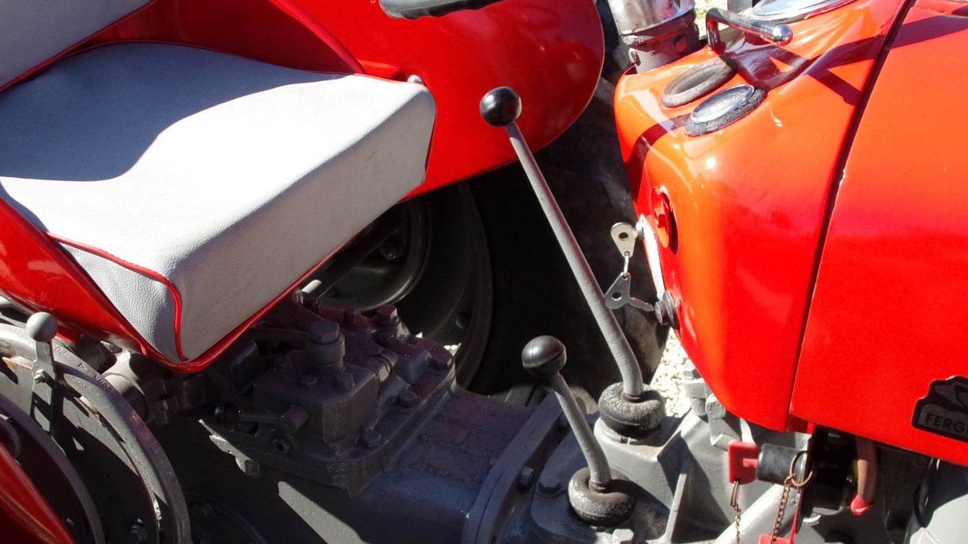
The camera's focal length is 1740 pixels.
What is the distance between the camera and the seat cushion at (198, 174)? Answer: 166.3 centimeters.
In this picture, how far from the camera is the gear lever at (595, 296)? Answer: 151.4 centimeters.
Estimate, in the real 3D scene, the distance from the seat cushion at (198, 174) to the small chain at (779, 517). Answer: 63.0 centimeters.
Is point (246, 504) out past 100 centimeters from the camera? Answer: Yep.
